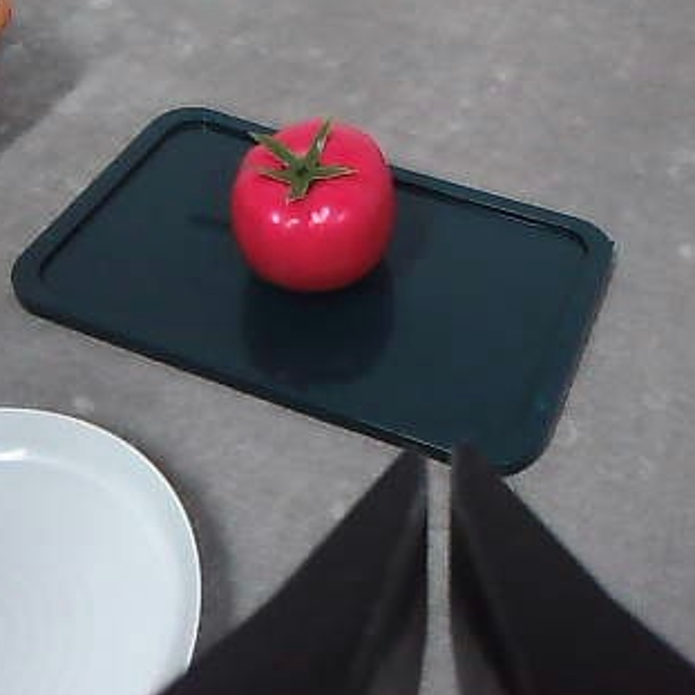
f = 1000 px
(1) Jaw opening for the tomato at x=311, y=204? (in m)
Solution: Roughly 0.075 meters
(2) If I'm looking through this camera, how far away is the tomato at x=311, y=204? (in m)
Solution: Roughly 0.452 meters
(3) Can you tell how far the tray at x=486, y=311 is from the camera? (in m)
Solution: Roughly 0.490 meters
